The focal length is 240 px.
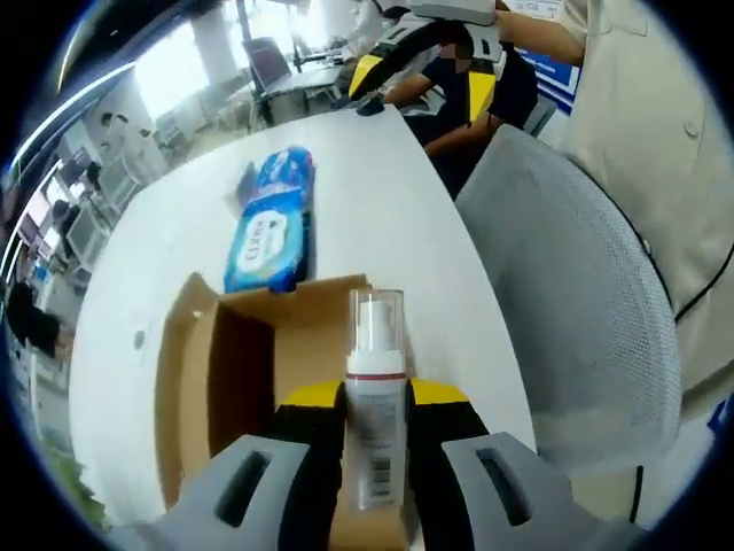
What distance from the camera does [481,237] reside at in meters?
0.345

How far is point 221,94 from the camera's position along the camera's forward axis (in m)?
2.730

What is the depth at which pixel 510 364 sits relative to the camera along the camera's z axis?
0.230 meters

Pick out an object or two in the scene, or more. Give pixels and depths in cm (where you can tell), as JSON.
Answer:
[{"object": "blue wipes pack", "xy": [270, 218], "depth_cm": 32.8}, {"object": "grey mesh chair", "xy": [574, 299]}, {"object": "open shoe box", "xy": [236, 380], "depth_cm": 19.5}, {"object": "white table", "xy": [380, 196], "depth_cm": 39.0}, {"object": "pump bottle", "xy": [375, 402], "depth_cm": 9.6}]

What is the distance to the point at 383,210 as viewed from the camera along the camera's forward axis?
0.372 m

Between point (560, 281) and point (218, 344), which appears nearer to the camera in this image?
point (218, 344)

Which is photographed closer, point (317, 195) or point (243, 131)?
point (317, 195)

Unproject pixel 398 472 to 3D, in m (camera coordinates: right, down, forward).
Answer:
(0.010, 0.091, 0.082)

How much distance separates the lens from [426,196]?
1.255 feet

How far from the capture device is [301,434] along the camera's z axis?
6.1cm

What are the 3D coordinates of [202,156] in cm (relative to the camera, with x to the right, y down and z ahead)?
(-63.4, -42.5, 63.9)

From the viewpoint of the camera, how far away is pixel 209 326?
0.195 meters

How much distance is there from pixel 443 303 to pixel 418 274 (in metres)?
0.050

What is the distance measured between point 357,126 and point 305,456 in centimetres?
67.8

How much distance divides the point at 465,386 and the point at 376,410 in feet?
0.564

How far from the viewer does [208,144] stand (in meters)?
2.640

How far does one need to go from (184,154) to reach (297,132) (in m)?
3.959

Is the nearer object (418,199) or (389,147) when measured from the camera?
(418,199)
